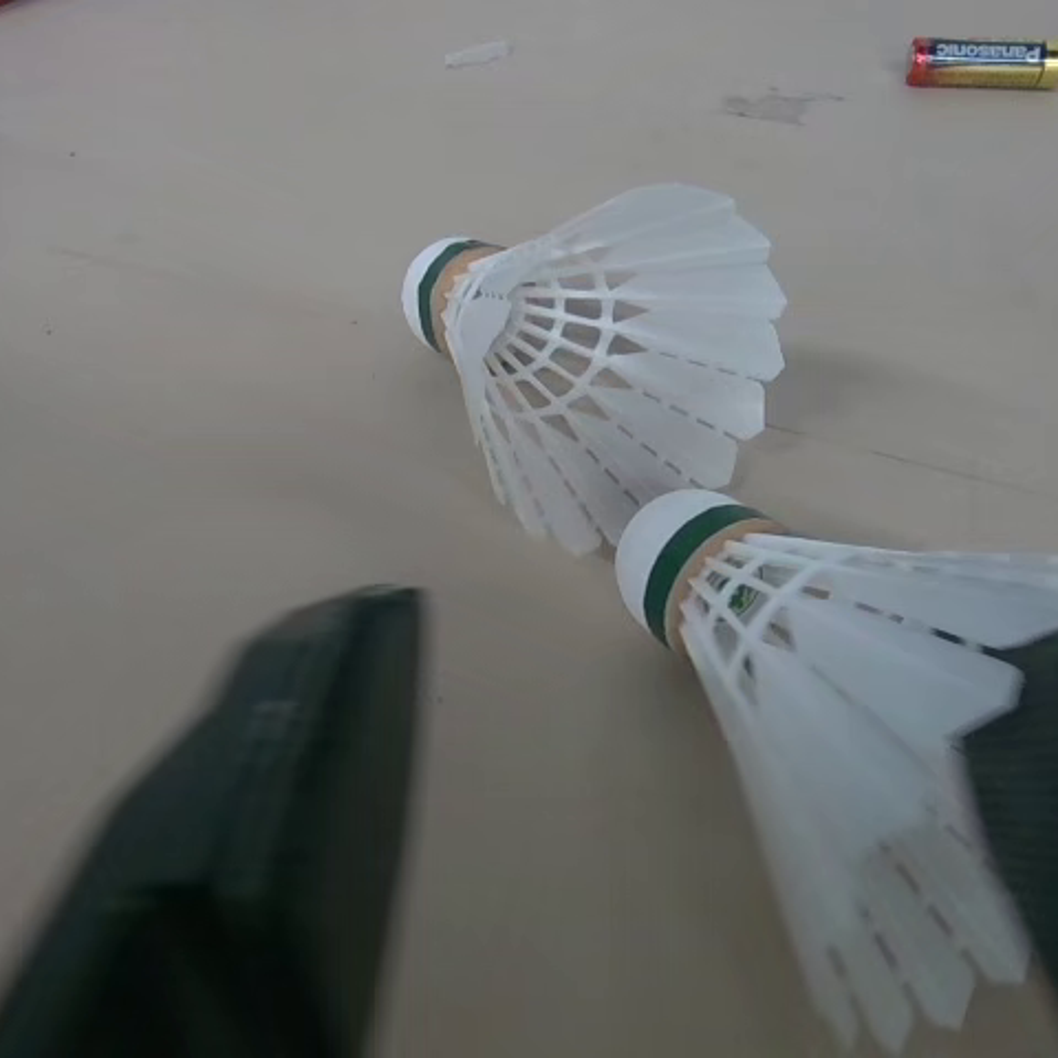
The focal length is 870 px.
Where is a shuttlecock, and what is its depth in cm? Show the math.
Location: (613, 351)
Edge pixels: (472, 420), (766, 269)
Size in pixels = sqrt((766 - 472)**2 + (420 - 269)**2) = 331 px
Real size ~ 6.0 cm
Distance from the camera = focal length * real size / size in pixels = 870 * 6.0 / 331 = 15.8 cm
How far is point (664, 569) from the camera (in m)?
0.121
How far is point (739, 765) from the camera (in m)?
0.104
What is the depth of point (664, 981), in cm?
9.4
